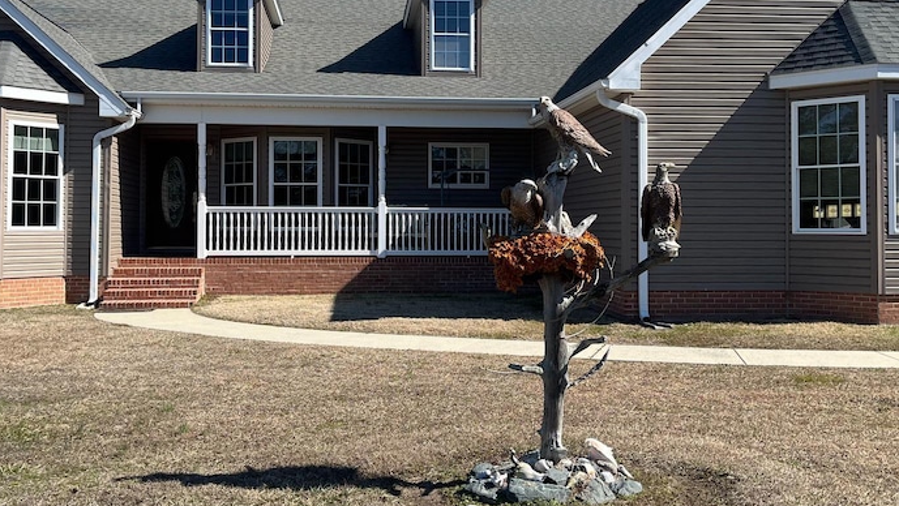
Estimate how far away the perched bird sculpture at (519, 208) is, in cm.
515.2
